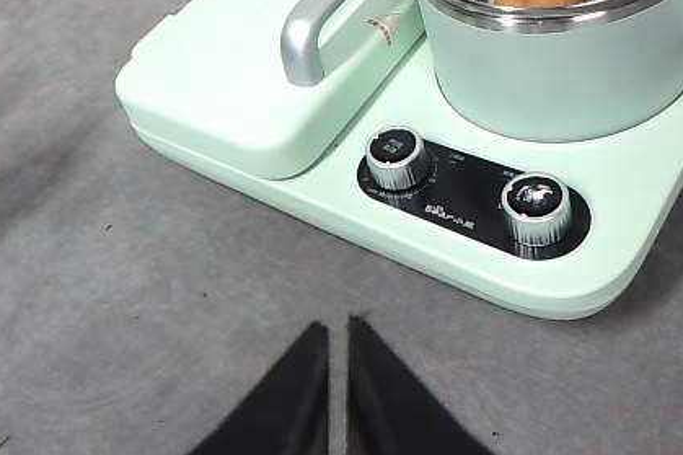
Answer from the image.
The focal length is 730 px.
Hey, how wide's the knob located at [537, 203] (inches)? 1.2 in
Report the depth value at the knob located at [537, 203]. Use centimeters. 36.3 cm
